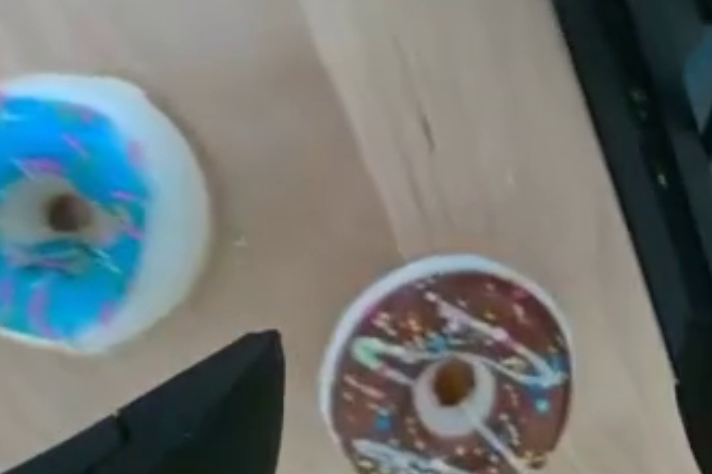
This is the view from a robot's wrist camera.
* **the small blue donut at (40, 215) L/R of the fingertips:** left
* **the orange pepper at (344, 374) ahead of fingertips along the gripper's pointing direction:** no orange pepper in this image
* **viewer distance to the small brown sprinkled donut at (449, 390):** 12.6 centimeters
